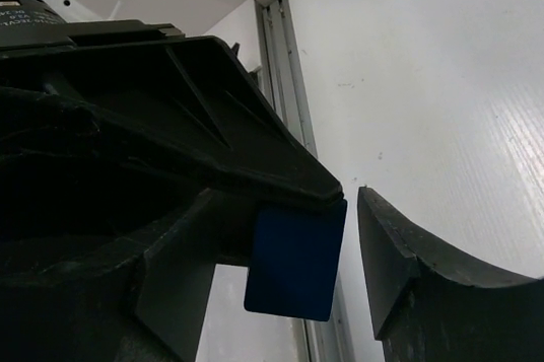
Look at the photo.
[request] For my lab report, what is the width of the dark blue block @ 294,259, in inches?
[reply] 1.1in.
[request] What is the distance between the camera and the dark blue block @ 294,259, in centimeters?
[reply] 13.1cm.
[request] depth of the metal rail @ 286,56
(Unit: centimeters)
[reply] 64.6cm.
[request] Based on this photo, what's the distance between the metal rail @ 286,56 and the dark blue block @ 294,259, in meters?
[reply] 0.547m.
